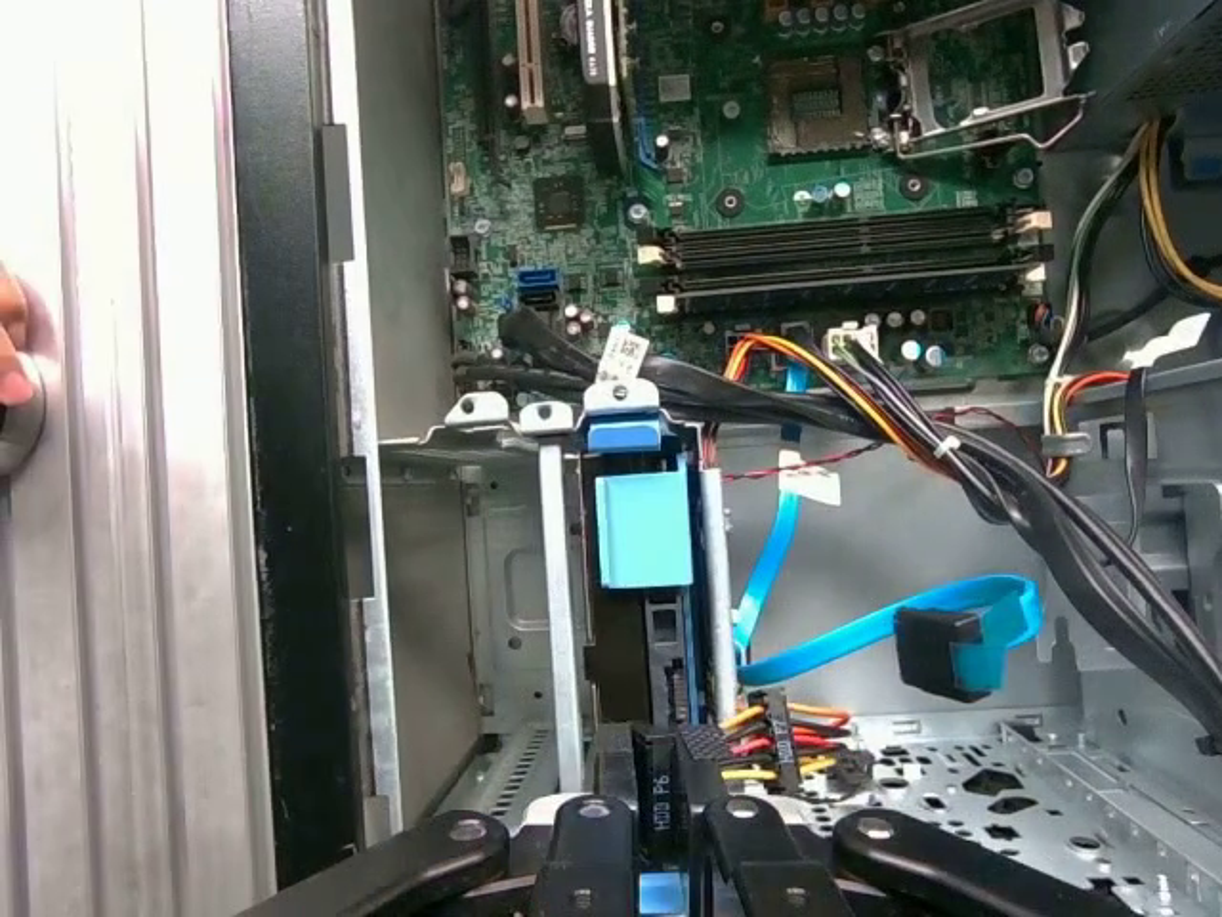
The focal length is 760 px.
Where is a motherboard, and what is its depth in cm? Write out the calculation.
Location: (697, 172)
Endpoints: (449, 193), (1039, 193)
Size in the image = 1039 - 449 = 590 px
Physical size ~ 24.3 cm
Distance from the camera = focal length * physical size / size in the image = 760 * 24.3 / 590 = 31.3 cm
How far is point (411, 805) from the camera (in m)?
0.227
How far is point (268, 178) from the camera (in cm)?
16.6
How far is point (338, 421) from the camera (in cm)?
16.9
